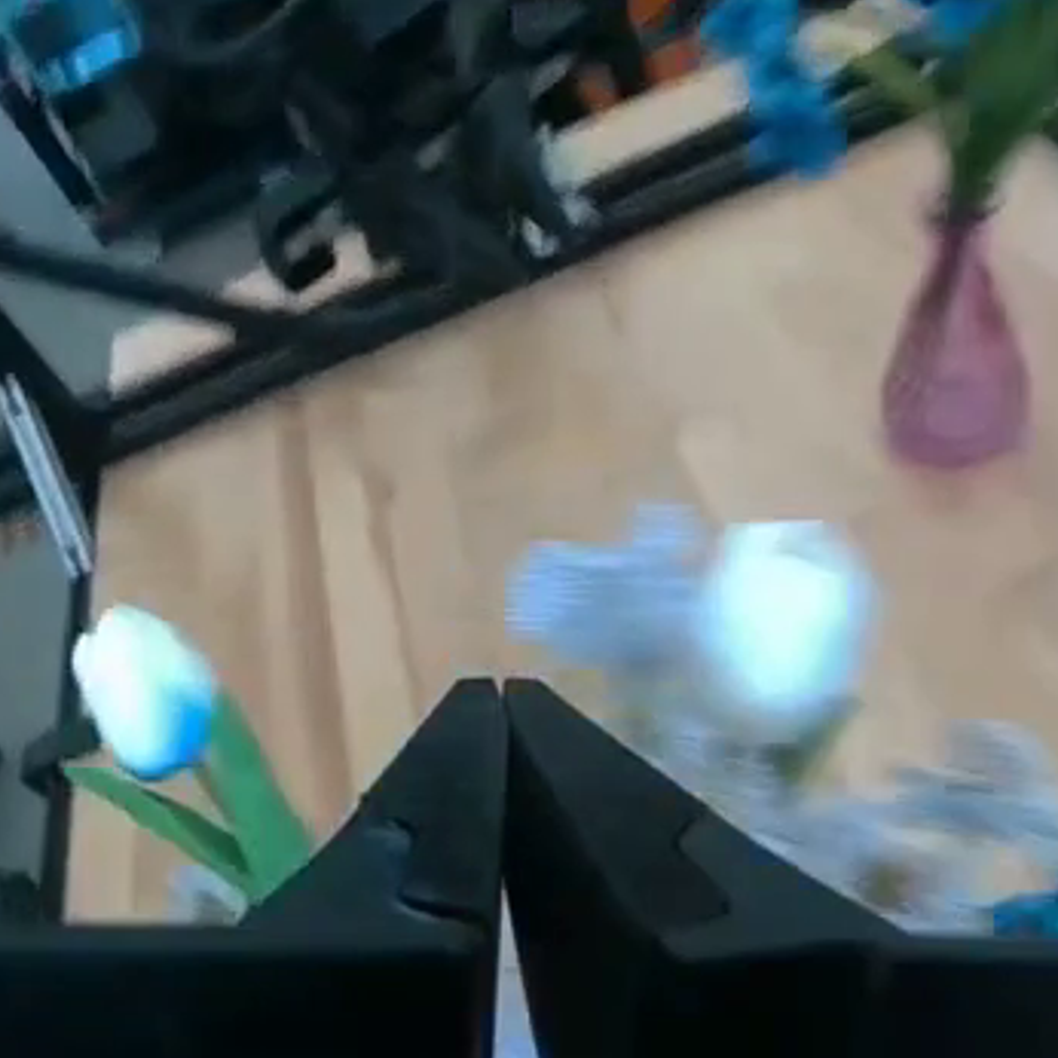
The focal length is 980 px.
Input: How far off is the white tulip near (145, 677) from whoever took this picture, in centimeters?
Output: ~24.7 cm
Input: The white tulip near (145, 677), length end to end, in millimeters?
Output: ~47 mm
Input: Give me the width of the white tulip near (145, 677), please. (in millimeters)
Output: ~30 mm
